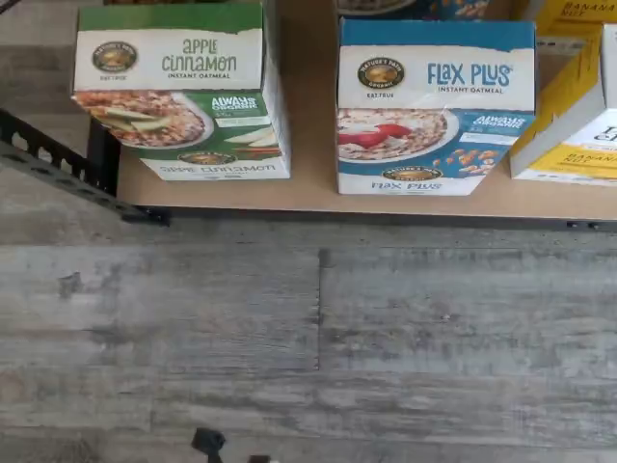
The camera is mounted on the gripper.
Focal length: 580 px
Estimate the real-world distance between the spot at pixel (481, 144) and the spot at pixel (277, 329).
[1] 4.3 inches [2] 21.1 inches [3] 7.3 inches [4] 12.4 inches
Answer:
4
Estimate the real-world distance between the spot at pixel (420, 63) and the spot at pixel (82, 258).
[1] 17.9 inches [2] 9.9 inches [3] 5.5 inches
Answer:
1
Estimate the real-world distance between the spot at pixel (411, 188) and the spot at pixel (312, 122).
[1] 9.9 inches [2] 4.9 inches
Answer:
2
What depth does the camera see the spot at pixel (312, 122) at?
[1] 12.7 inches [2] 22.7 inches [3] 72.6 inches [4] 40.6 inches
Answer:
2
